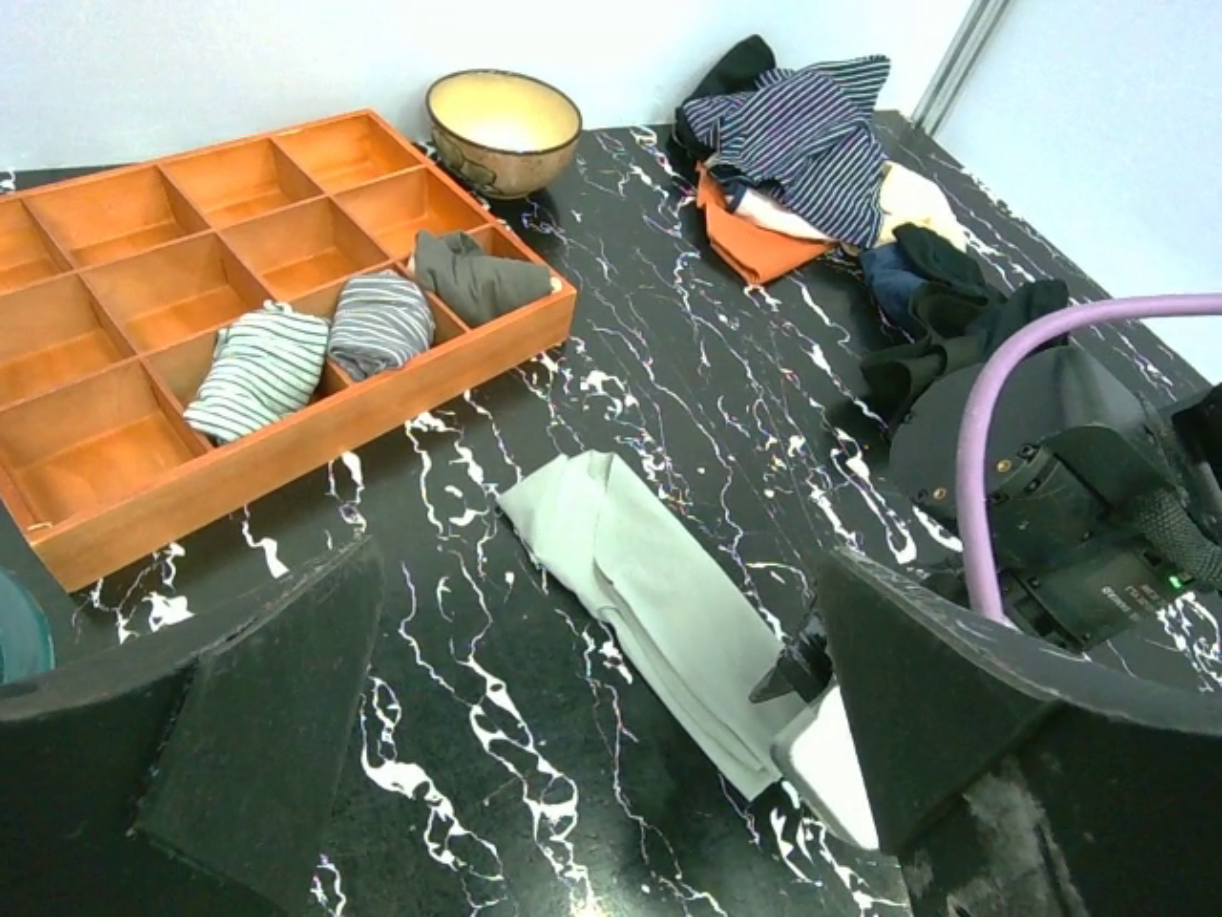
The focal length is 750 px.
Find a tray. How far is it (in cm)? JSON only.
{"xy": [128, 262], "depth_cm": 45.9}
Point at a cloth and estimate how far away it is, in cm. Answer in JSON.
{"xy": [587, 516], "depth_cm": 46.0}
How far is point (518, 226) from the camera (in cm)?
62.9
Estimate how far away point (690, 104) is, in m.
0.716
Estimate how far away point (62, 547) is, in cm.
35.3
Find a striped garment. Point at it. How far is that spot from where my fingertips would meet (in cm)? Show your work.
Where the fingertips would meet: at (604, 562), depth ≈ 14.9 cm
Striped garment: at (795, 138), depth ≈ 66.7 cm
Forward = object depth - fingertip depth = 66.7 - 14.9 = 51.8 cm
Right of the fingertips ≈ 16.5 cm
Down from the fingertips ≈ -31.4 cm
Total distance = √(forward² + right² + down²) = √(51.8² + 16.5² + (-31.4)²) = 62.8 cm
